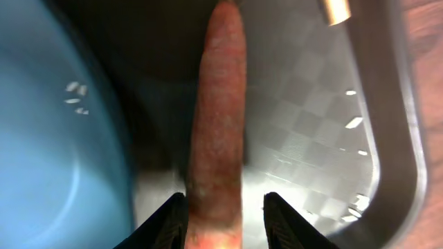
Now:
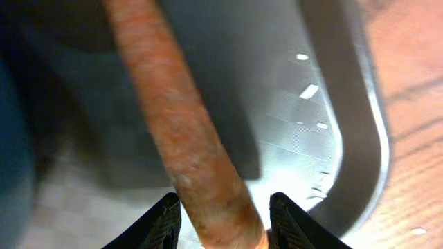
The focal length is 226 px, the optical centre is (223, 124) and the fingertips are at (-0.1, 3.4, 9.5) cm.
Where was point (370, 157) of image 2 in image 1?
[406, 183]
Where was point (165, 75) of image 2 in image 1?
[226, 103]
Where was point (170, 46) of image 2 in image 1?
[240, 81]
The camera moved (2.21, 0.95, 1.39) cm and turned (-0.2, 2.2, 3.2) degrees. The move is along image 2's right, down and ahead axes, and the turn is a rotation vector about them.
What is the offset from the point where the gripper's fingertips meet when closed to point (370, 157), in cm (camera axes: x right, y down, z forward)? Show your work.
Same point in image 1: (406, 183)
Lens distortion: small
Corrected for the turn = (406, 183) rotated by (0.2, -2.2, -3.2) degrees = (395, 171)
Shift in x = 395 - 370 = 25 px
Pixels from centre = 395 - 223 = 172 px
Depth = (focal length × move right - pixels from centre × move ahead) / shift = (226 × 2.21 - 172 × 1.39) / 25 = (499.46 - 239.08) / 25 = 260.38 / 25 = 10.4 cm
Right of the camera = (x - centre x) × depth / focal length = (370 - 223) × 10.4 / 226 = 6.8 cm
Down from the camera = (y - centre y) × depth / focal length = (157 - 124) × 10.4 / 226 = 1.5 cm
From the fingertips = (right, down, depth) - fingertips = (6.8, 1.5, 10.4) - (-0.1, 3.4, 9.5) = (6.9, -1.9, 0.9) cm
Between the fingers? no
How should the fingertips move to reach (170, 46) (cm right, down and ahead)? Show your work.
Same point in image 1: (240, 81)
Lens distortion: small
Corrected for the turn = (240, 81) rotated by (0.2, -2.2, -3.2) degrees = (229, 80)
Shift in x = 229 - 170 = 59 px
Pixels from centre = 229 - 223 = 6 px
Depth = (focal length × move right - pixels from centre × move ahead) / shift = (226 × 2.21 - 6 × 1.39) / 59 = (499.46 - 8.34) / 59 = 491.12 / 59 = 8.3 cm
Right of the camera = (x - centre x) × depth / focal length = (170 - 223) × 8.3 / 226 = -1.9 cm
Down from the camera = (y - centre y) × depth / focal length = (46 - 124) × 8.3 / 226 = -2.9 cm
From the fingertips = (right, down, depth) - fingertips = (-1.9, -2.9, 8.3) - (-0.1, 3.4, 9.5) = (-1.8, -6.3, -1.2) cm
Between the fingers? no
